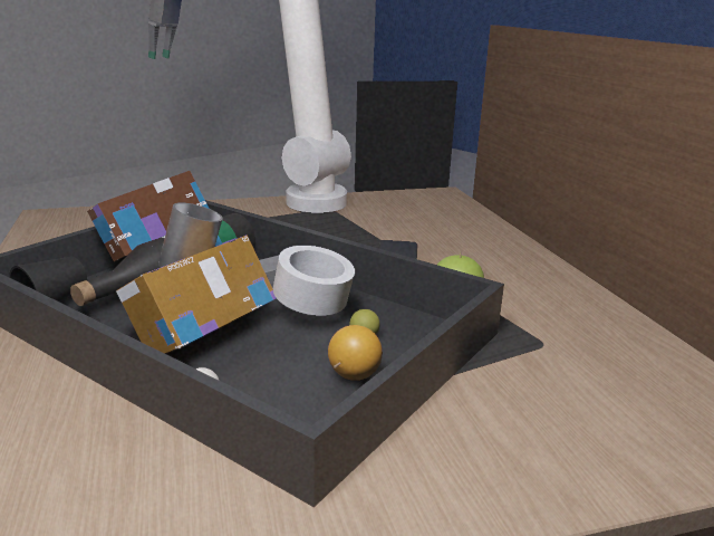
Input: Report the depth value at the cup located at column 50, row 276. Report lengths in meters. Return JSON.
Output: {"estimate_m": 0.854}
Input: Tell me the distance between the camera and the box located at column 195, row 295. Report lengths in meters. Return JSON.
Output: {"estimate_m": 0.762}
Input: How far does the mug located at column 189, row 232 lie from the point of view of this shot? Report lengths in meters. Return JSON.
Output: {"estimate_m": 0.844}
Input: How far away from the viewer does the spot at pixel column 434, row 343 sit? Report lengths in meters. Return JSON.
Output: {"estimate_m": 0.690}
